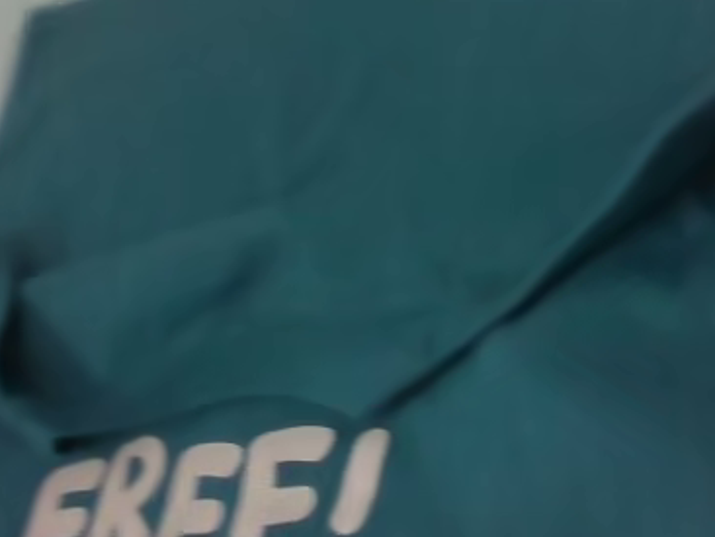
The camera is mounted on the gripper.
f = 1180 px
depth at the spot at pixel (469,432): 36 centimeters.
depth at the spot at pixel (714,22): 38 centimeters.
depth at the spot at pixel (176,373): 46 centimeters.
